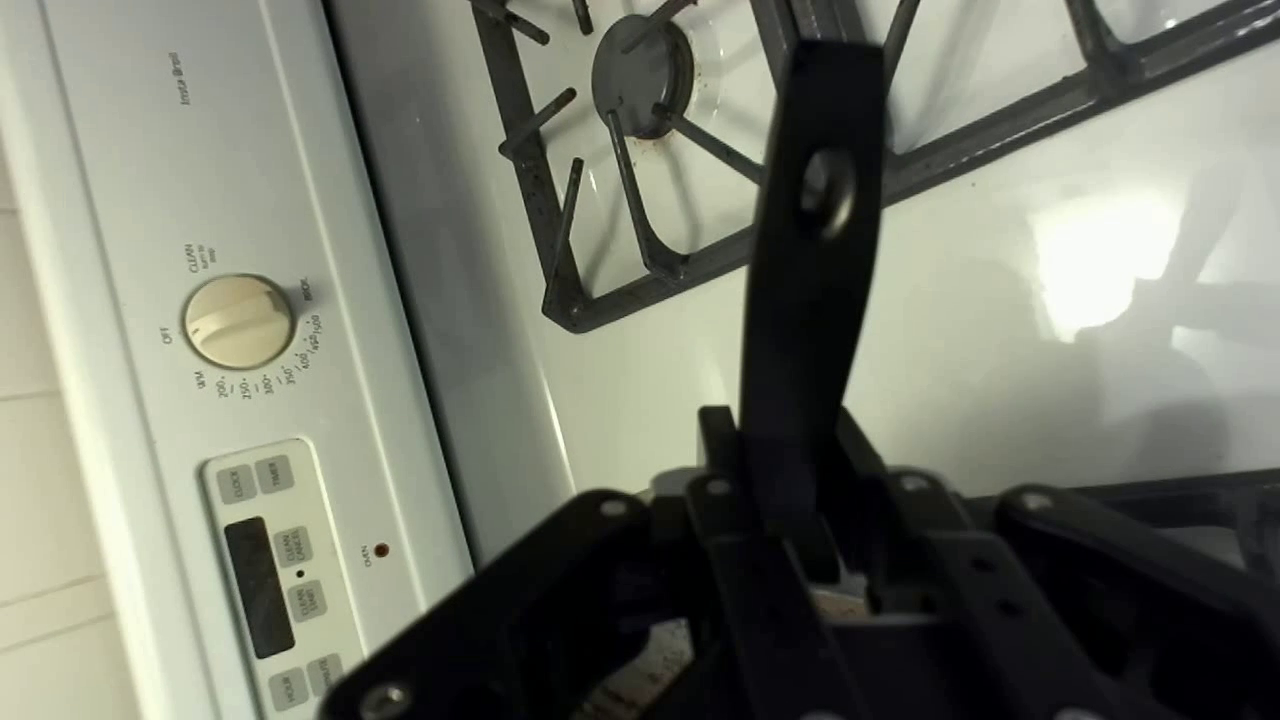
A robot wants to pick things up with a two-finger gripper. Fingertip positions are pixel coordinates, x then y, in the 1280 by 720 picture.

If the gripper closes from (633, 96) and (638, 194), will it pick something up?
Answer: No

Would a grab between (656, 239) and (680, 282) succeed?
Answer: No

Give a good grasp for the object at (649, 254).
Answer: [[645, 280], [696, 245]]

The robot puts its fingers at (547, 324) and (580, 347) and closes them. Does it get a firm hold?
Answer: No

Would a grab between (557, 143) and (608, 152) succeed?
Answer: No

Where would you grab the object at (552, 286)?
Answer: [[546, 255], [596, 284]]

